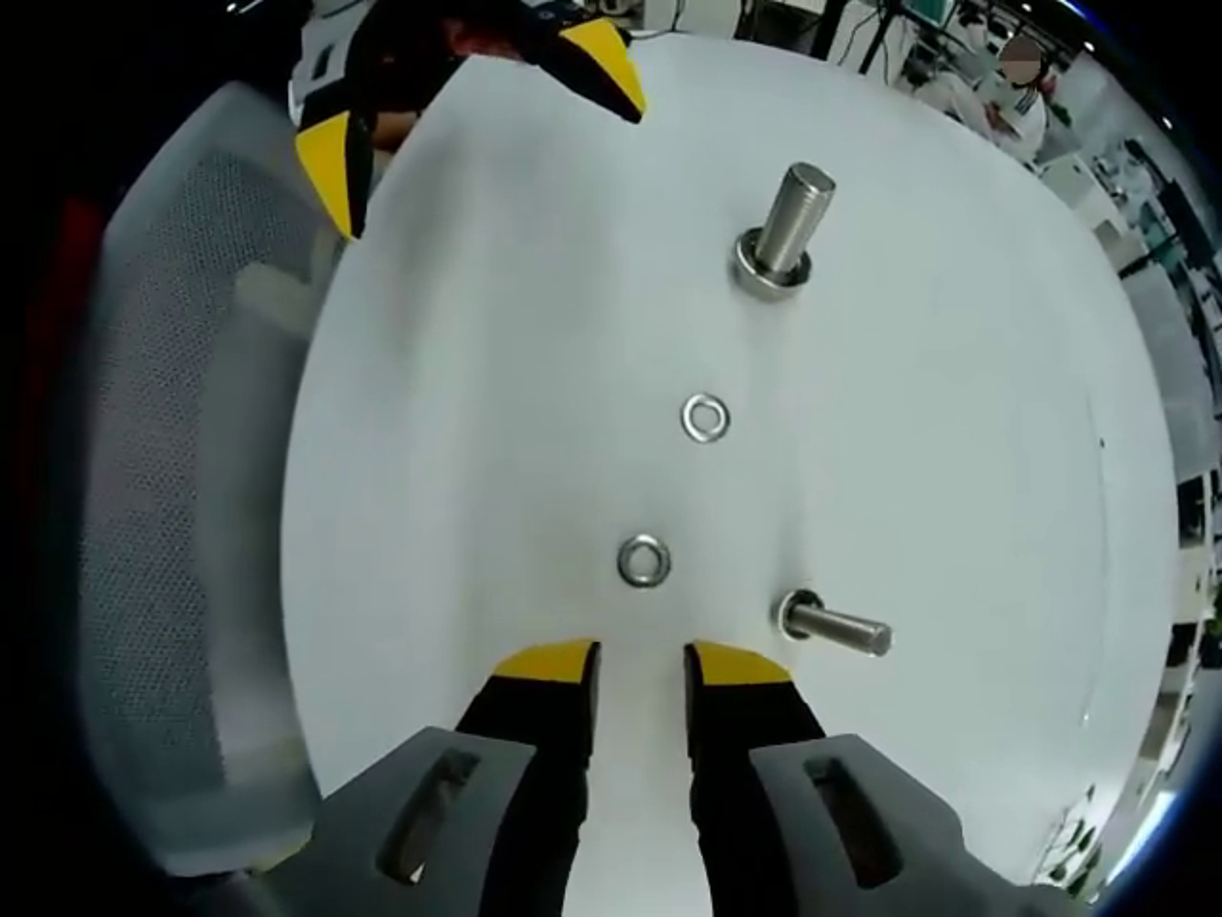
- true width of the small steel washer @ [642, 543]: 20 millimeters.
- lens-to-small steel washer @ [642, 543] distance: 146 millimeters.
